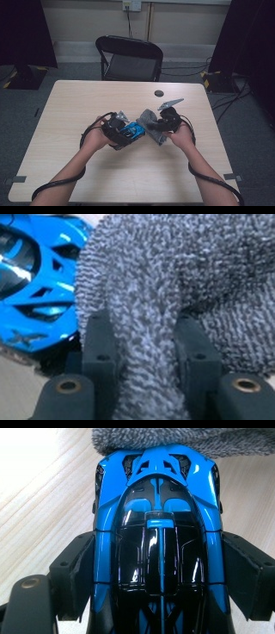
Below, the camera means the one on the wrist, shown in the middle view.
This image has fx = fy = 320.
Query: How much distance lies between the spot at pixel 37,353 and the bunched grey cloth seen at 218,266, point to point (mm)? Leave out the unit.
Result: 68
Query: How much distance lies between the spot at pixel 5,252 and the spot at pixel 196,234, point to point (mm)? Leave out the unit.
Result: 83
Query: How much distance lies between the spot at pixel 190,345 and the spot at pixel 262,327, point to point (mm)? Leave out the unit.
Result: 30
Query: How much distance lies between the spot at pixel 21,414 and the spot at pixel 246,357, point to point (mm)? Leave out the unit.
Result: 137
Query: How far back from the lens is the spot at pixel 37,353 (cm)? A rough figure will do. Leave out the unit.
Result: 11
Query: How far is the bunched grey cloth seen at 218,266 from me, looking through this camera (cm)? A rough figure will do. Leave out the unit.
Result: 10
